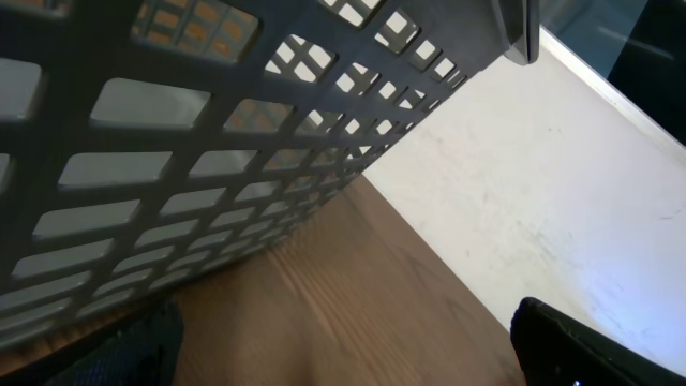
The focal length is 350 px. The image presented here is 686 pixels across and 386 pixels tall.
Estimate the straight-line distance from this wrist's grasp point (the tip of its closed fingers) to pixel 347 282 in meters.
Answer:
0.314

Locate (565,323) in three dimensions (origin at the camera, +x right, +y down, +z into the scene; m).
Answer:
(0.048, 0.028, 0.075)

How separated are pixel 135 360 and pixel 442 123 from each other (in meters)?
0.573

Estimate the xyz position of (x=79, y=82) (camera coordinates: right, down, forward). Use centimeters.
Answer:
(-4.9, -2.0, 6.3)

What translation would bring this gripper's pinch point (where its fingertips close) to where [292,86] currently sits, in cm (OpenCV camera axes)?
(-1.6, -6.7, 1.4)

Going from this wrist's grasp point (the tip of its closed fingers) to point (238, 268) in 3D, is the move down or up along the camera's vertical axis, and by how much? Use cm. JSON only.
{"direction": "down", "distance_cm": 3.4}

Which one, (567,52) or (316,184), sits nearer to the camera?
(316,184)

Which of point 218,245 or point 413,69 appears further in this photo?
point 218,245

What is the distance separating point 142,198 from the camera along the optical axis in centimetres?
11.1

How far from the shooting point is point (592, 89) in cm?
49.6

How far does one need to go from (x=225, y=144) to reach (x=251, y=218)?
0.093 meters

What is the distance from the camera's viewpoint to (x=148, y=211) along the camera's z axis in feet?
0.393

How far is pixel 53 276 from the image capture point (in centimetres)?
11.7

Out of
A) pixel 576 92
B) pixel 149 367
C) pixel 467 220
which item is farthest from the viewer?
pixel 467 220

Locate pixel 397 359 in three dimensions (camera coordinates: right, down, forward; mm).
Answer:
(55, 174, 364)

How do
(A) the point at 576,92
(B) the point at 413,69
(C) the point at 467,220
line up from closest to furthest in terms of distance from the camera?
(B) the point at 413,69 → (A) the point at 576,92 → (C) the point at 467,220

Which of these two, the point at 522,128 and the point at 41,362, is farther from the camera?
the point at 522,128

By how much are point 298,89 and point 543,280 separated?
0.587 m

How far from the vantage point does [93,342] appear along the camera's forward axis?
70 mm

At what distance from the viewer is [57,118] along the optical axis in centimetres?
6.7

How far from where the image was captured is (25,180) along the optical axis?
0.076 metres

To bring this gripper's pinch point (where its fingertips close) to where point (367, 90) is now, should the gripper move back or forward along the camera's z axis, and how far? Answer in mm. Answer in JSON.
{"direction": "forward", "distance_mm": 51}

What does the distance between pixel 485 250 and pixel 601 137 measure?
0.241 meters

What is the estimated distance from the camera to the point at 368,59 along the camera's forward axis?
12.4 centimetres

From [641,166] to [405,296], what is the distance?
38.0 centimetres

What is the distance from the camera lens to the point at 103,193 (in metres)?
0.095
